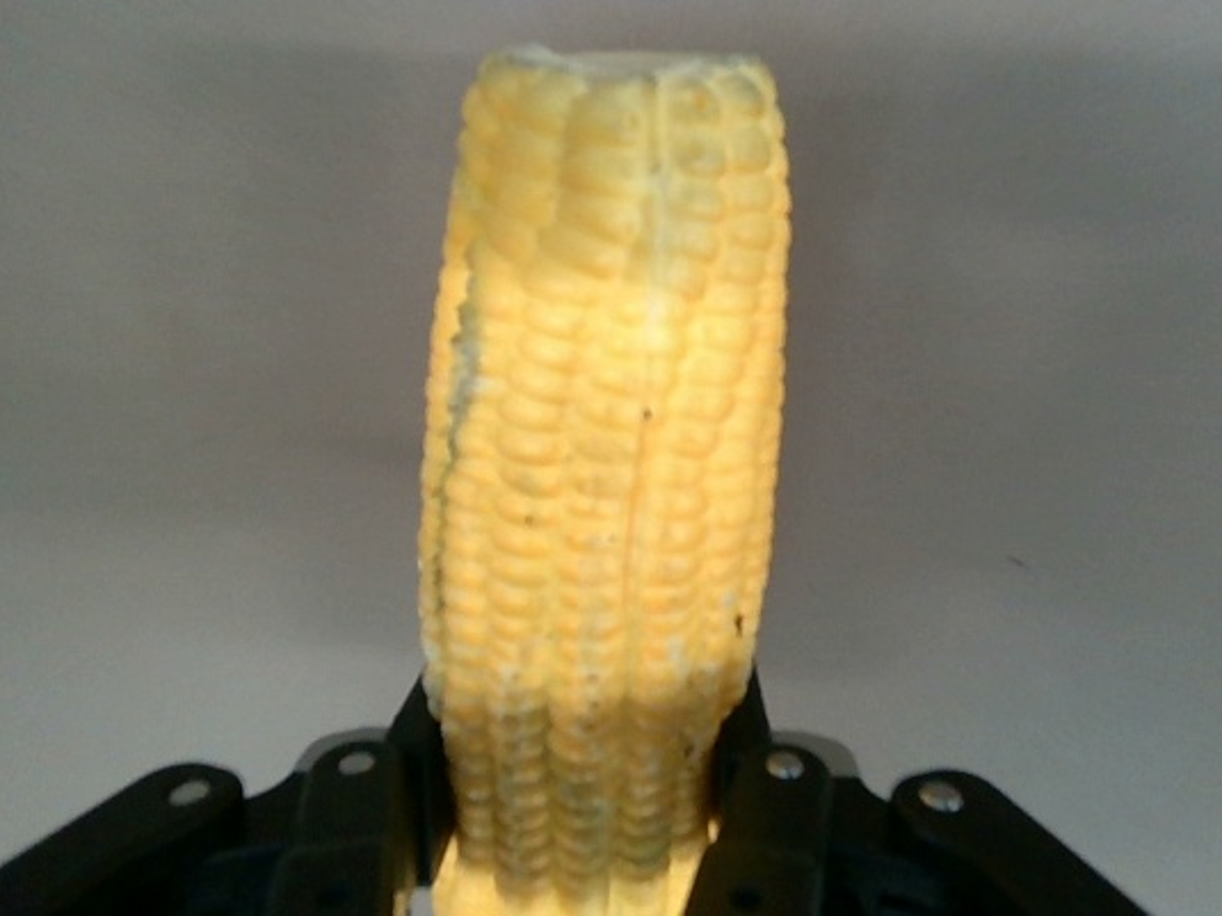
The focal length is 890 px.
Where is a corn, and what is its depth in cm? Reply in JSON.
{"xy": [608, 323], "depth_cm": 10.4}
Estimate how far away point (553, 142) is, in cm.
10.3
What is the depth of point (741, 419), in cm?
11.3
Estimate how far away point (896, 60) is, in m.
0.18
